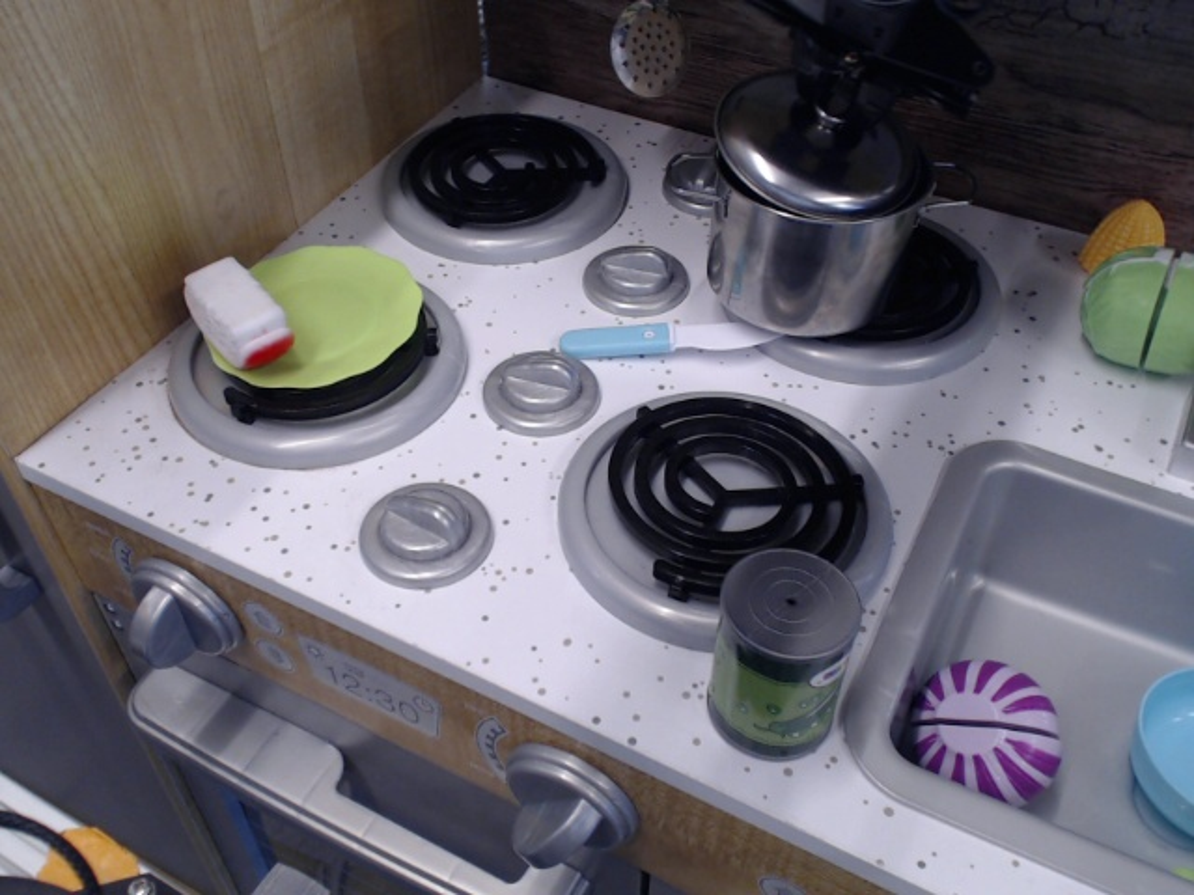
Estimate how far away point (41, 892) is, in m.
0.262
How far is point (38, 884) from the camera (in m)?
0.263
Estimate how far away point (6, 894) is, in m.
0.262
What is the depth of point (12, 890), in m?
0.262
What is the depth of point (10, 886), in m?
0.263
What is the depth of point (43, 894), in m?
0.262
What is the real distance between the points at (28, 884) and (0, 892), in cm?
0.6
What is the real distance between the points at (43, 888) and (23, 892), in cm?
0.5
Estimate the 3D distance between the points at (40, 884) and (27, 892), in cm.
0.3
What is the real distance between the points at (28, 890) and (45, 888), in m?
0.004
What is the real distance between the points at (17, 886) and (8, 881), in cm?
0.3
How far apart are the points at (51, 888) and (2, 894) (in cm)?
1.1
